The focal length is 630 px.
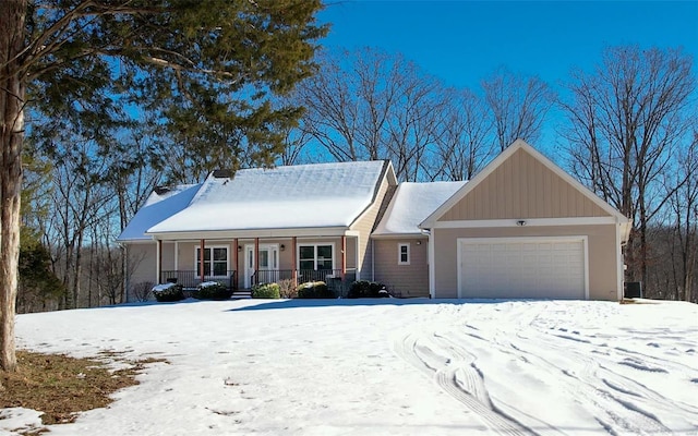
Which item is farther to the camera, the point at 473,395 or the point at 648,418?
the point at 473,395

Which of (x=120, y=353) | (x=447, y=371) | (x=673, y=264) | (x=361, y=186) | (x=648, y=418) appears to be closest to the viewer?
(x=648, y=418)

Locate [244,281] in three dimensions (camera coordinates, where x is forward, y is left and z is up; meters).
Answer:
(26.28, 4.35, -2.66)

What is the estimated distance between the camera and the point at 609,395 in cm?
630

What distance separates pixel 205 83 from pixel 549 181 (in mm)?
13702

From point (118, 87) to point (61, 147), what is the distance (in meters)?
1.66

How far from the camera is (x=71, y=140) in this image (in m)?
11.1

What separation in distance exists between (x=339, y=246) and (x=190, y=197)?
367 inches

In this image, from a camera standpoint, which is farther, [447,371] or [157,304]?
[157,304]

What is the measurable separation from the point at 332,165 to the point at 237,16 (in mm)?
21535

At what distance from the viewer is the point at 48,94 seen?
10016 mm

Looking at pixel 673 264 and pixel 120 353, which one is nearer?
pixel 120 353

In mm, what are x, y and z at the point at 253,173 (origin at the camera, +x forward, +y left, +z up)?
(30219, 4581, 2120)

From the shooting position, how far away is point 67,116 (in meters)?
10.6

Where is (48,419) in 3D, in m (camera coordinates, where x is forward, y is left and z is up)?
(5.73, 2.73, -1.83)

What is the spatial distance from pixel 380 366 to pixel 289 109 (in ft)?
14.3

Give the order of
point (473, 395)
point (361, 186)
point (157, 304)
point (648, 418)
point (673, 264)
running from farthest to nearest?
point (673, 264), point (361, 186), point (157, 304), point (473, 395), point (648, 418)

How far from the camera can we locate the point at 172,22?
834cm

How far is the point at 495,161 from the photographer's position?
68.9 feet

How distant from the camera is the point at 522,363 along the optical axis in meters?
8.20

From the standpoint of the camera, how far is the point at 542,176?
67.8 ft

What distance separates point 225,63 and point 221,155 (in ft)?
5.29

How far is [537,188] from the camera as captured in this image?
20.6 meters
